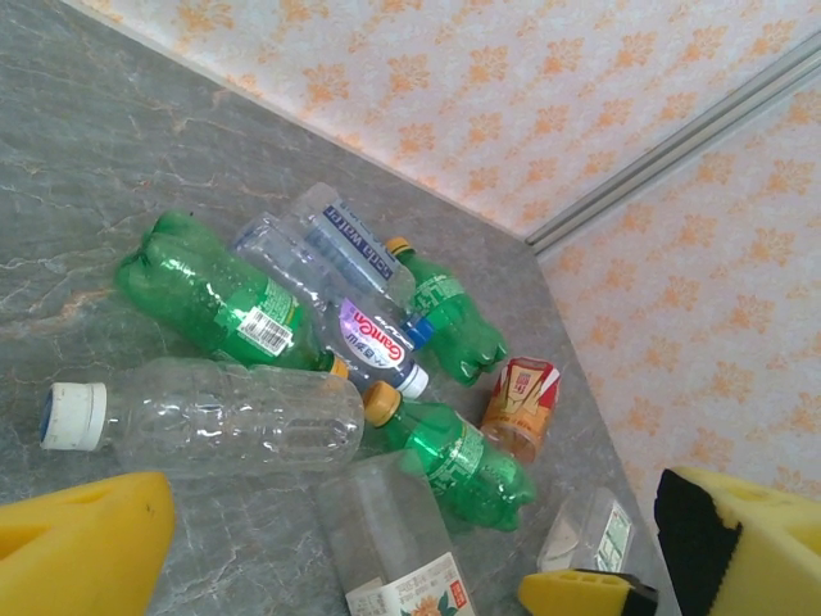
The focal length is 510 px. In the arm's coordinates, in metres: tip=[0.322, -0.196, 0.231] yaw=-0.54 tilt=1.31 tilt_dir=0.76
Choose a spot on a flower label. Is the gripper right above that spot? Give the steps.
Flower label: at (417, 592)
Going straight down, the gripper lands: below the image
Gap right in the image ≈ 0.161 m
Gap up in the image ≈ 0.039 m
Image right, in the arm's axes = (cos(yaw), sin(yaw)) = (cos(-0.54), sin(-0.54)) = (0.858, -0.514)
Image up, in the arm's axes = (-sin(yaw), cos(yaw)) = (0.514, 0.858)
Move = gap right * image right + gap up * image up = 0.161 * (0.858, -0.514) + 0.039 * (0.514, 0.858) = (0.158, -0.049) m
New position = tip + move = (0.322, -0.196) + (0.158, -0.049) = (0.480, -0.245) m
Length of the move = sqrt(0.158^2 + (-0.049)^2) = 0.165 m
Lined up (within 0.02 m)? 0.165 >= 0.02, so no
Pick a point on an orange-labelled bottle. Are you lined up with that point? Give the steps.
Orange-labelled bottle: at (521, 404)
Going straight down, the gripper lands: below the image
Gap right in the image ≈ 0.294 m
Gap up in the image ≈ 0.219 m
Image right, in the arm's axes = (cos(yaw), sin(yaw)) = (cos(-0.54), sin(-0.54)) = (0.858, -0.514)
Image up, in the arm's axes = (-sin(yaw), cos(yaw)) = (0.514, 0.858)
Move = gap right * image right + gap up * image up = 0.294 * (0.858, -0.514) + 0.219 * (0.514, 0.858) = (0.365, 0.037) m
New position = tip + move = (0.322, -0.196) + (0.365, 0.037) = (0.687, -0.159) m
Length of the move = sqrt(0.365^2 + 0.037^2) = 0.367 m
Lined up (within 0.02 m)? 0.367 >= 0.02, so no
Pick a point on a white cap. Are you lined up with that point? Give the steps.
White cap: at (78, 417)
Going straight down, the gripper lands: below the image
Gap right in the image ≈ -0.036 m
Gap up in the image ≈ 0.080 m
Image right, in the arm's axes = (cos(yaw), sin(yaw)) = (cos(-0.54), sin(-0.54)) = (0.858, -0.514)
Image up, in the arm's axes = (-sin(yaw), cos(yaw)) = (0.514, 0.858)
Move = gap right * image right + gap up * image up = -0.036 * (0.858, -0.514) + 0.080 * (0.514, 0.858) = (0.010, 0.087) m
New position = tip + move = (0.322, -0.196) + (0.010, 0.087) = (0.332, -0.109) m
Length of the move = sqrt(0.010^2 + 0.087^2) = 0.088 m
Lined up (within 0.02 m)? 0.088 >= 0.02, so no
